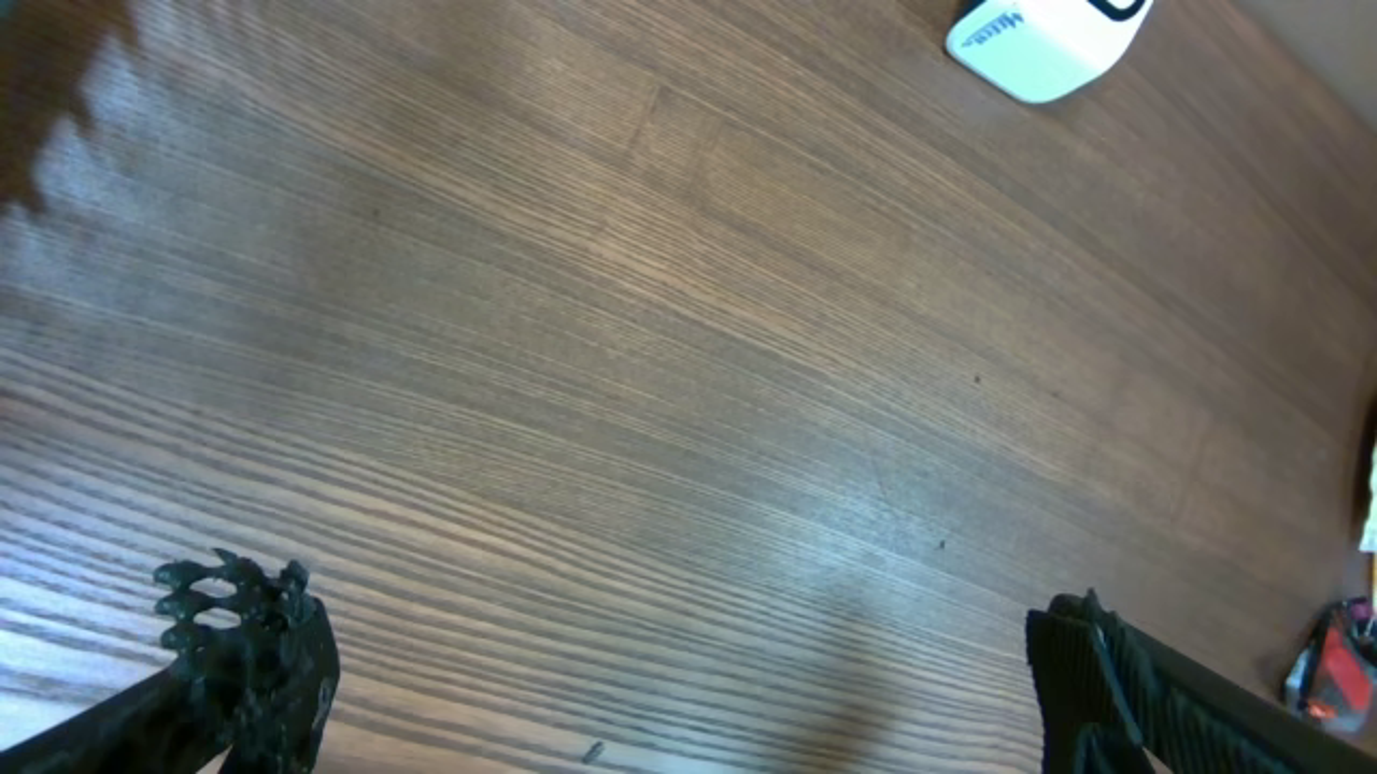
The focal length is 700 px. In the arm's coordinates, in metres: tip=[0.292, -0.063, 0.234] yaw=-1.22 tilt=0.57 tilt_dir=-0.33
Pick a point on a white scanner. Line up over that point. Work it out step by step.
White scanner: pixel (1040, 46)
Spot straight below the gripper: (488, 445)
Error right in the picture ≈ 0.293 m
Error up in the picture ≈ 0.222 m
Picture right, in the arm's axes = (cos(yaw), sin(yaw)) = (cos(-1.22), sin(-1.22)) = (0.344, -0.939)
Picture up, in the arm's axes = (-sin(yaw), cos(yaw)) = (0.939, 0.344)
Move = error right × picture right + error up × picture up = 0.293 × (0.344, -0.939) + 0.222 × (0.939, 0.344) = (0.309, -0.199) m
Target = tip + move = (0.292, -0.063) + (0.309, -0.199) = (0.601, -0.262) m
Length of the move = √(0.309² + (-0.199)²) = 0.368 m
Lined up to begin with (within 0.02 m)? 0.368 ≥ 0.02, so no
